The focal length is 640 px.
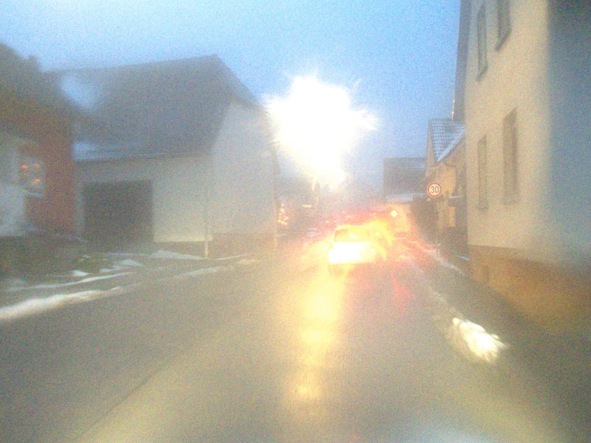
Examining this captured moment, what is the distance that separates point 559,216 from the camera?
27.1 ft

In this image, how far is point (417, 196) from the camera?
2542cm

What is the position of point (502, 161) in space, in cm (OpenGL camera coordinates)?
(381, 105, -1174)

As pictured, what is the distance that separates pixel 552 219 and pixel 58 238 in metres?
12.7

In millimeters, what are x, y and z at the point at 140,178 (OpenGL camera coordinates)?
(-7003, 1861, -28947)

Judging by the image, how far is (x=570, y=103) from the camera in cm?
826

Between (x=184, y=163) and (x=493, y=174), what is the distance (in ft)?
58.8

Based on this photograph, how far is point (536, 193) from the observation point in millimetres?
9307

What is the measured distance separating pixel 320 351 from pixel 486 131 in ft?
25.1

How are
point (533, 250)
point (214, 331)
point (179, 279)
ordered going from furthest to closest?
point (179, 279) → point (533, 250) → point (214, 331)

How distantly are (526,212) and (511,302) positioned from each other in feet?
5.41

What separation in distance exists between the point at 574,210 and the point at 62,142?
18.6 meters

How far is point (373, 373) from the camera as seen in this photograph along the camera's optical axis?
6.56 metres

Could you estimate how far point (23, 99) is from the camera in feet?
61.6

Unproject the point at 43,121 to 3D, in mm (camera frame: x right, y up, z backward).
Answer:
(-8269, 3130, -21016)

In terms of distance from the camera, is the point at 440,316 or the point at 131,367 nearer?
the point at 131,367

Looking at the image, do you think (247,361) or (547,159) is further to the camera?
(547,159)

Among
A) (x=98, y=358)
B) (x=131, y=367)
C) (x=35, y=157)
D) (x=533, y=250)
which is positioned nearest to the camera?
(x=131, y=367)

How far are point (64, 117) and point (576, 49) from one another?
55.4 ft

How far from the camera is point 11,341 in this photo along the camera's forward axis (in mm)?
8269

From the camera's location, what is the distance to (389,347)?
25.9 ft

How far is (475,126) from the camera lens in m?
14.7
